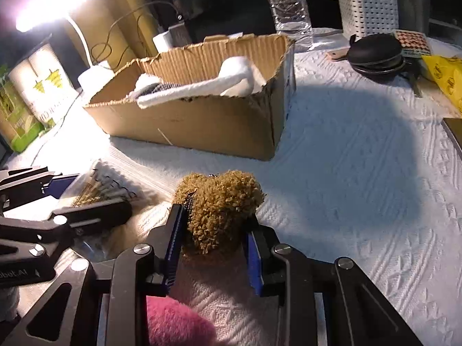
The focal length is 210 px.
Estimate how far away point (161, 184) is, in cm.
19.3
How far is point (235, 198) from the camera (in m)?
0.097
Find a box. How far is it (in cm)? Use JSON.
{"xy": [200, 121], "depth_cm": 16.6}
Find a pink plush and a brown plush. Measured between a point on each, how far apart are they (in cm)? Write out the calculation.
Pink plush: at (176, 331), depth ≈ 7.3 cm
Brown plush: at (219, 204), depth ≈ 9.7 cm
Gap across the image ≈ 6.5 cm
Depth gap = 9.7 − 7.3 = 2.4 cm
Straight-line distance = √(gap across the image² + depth gap²) = √(6.5² + 2.4²) = 6.9 cm
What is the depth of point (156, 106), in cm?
17.0
